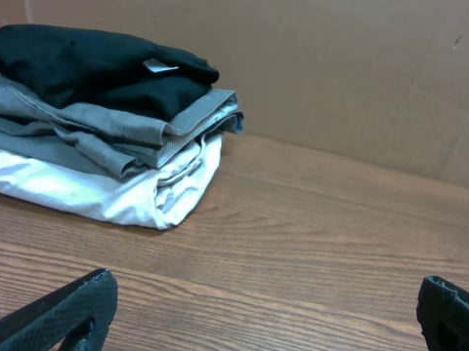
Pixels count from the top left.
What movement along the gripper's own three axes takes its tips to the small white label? 13.4 cm left, then 2.9 cm up, then 31.0 cm forward.
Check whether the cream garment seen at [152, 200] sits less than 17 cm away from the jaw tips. No.
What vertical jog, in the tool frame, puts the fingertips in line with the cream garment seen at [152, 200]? 9.2 cm down.
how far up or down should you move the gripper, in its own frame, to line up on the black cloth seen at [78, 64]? 3.5 cm up.
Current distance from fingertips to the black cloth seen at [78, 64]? 31.3 cm.
